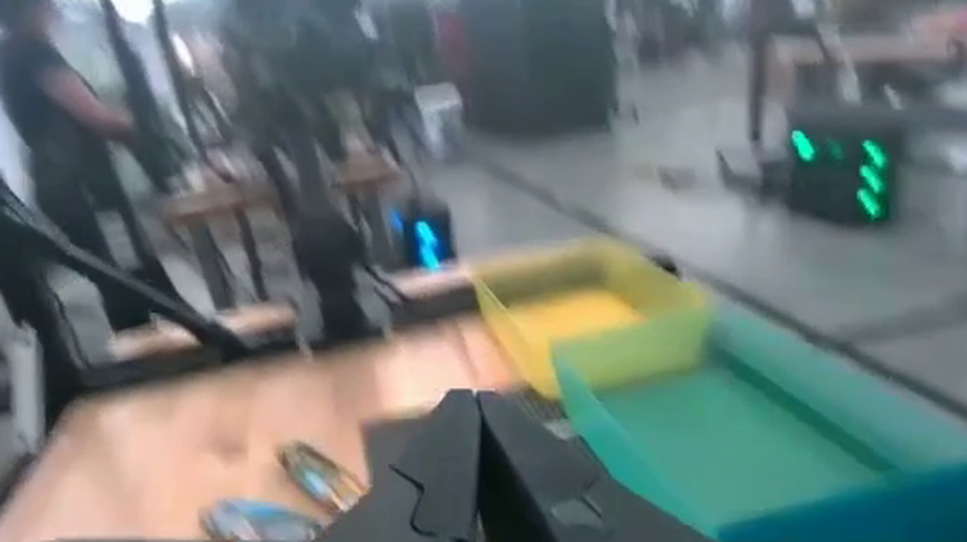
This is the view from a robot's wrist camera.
Input: Which way is the blue bin at (947, 508) from the gripper, left or right?
a: left
b: right
Output: b
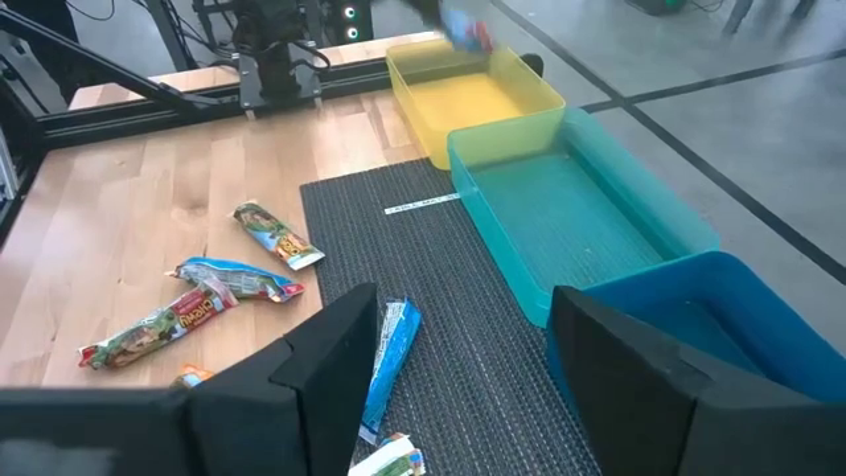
Input: Which way is the blue bin at (701, 296) from the gripper, left or right?
a: right
b: left
Output: a
